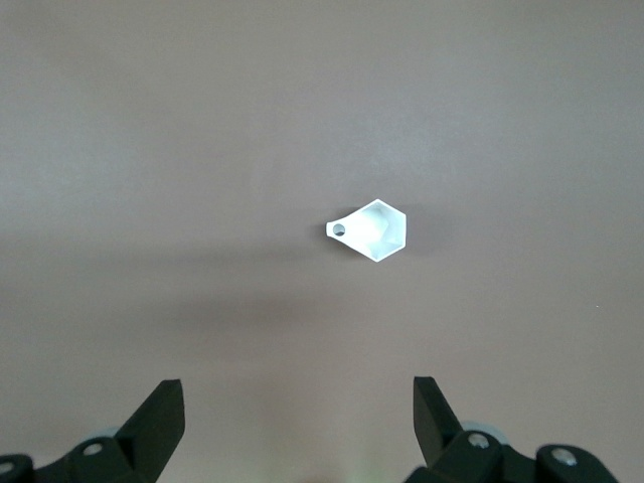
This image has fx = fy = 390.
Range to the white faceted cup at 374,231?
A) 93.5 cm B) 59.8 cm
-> B
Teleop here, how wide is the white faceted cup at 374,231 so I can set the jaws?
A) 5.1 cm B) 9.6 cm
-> B
